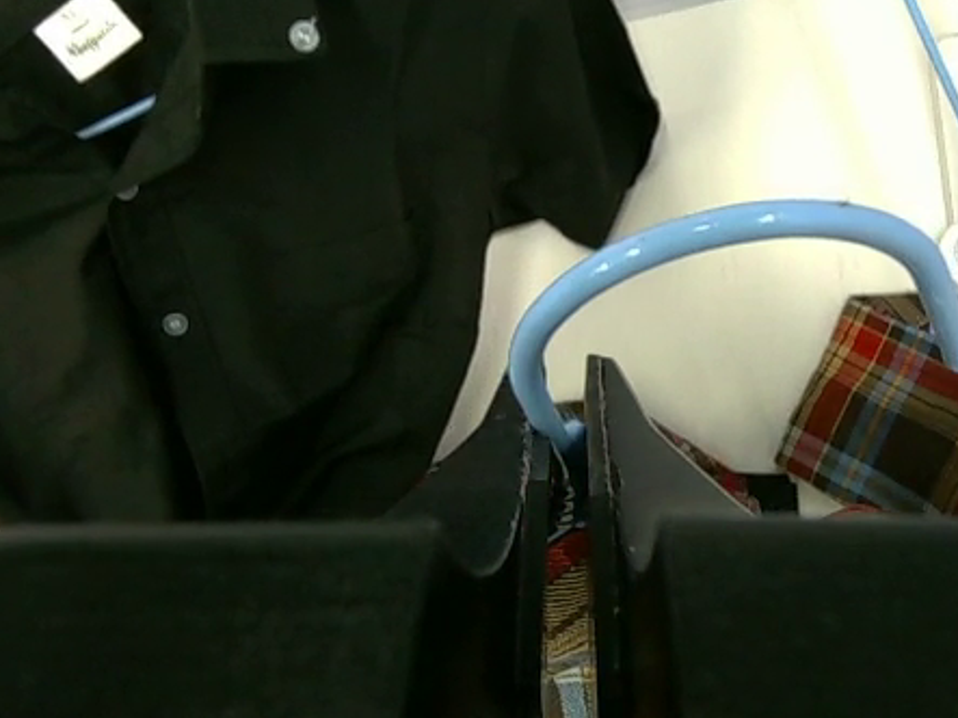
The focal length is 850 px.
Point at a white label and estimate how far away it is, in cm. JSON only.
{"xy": [87, 31], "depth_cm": 34.2}
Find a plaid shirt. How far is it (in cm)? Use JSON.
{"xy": [896, 431], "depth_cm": 56.2}
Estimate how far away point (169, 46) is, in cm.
35.4
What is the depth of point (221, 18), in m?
0.32
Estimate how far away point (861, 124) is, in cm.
68.0
